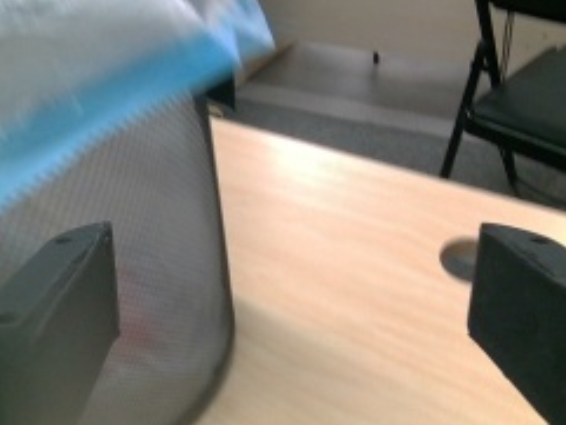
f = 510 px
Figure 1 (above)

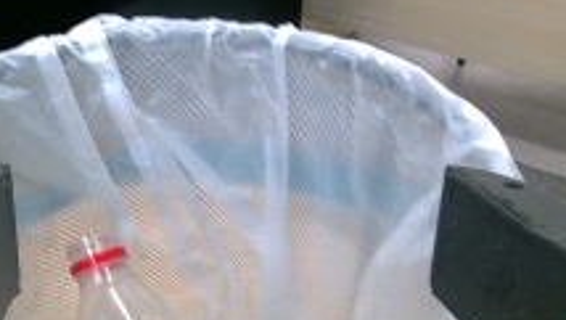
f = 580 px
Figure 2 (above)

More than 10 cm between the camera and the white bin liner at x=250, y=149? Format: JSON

{"answer": true}

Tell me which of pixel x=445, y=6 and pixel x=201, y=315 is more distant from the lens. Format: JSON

{"answer": "pixel x=445, y=6"}

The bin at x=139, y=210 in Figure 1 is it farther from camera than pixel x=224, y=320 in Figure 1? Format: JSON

{"answer": false}

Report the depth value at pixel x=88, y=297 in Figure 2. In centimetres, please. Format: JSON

{"answer_cm": 29}

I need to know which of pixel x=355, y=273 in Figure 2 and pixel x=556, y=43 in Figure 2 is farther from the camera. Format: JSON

{"answer": "pixel x=556, y=43 in Figure 2"}

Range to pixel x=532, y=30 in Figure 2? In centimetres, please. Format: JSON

{"answer_cm": 158}

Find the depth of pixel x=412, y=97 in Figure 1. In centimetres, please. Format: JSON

{"answer_cm": 199}

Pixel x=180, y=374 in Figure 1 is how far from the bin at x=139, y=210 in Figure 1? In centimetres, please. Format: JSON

{"answer_cm": 12}

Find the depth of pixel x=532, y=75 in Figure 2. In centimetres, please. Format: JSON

{"answer_cm": 164}

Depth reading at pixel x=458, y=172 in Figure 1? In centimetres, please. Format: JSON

{"answer_cm": 155}

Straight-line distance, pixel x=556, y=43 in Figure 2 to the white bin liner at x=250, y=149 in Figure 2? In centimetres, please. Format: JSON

{"answer_cm": 148}

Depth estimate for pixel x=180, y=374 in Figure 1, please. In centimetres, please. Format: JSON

{"answer_cm": 29}

